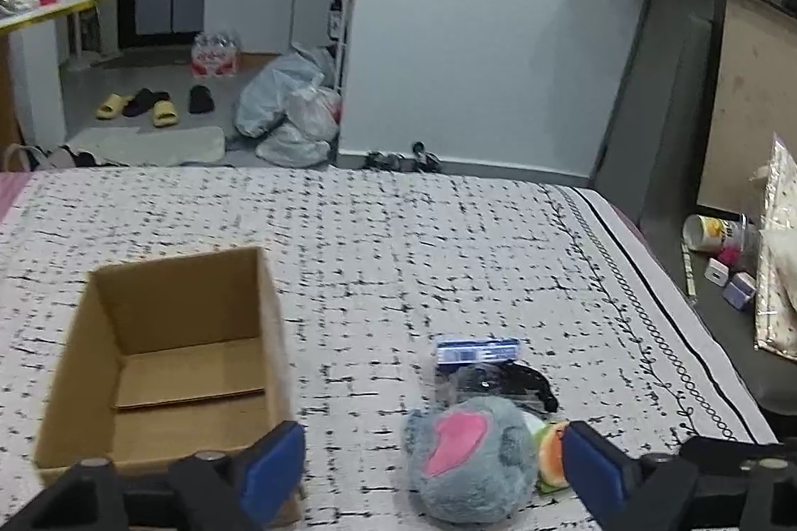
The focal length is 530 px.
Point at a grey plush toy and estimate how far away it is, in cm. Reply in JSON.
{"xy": [472, 456], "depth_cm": 32.9}
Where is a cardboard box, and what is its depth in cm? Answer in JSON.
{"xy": [172, 366], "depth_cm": 41.7}
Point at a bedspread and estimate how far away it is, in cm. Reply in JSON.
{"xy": [385, 263], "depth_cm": 59.2}
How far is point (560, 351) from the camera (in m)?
0.536
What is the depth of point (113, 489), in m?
0.077
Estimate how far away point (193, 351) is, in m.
0.433
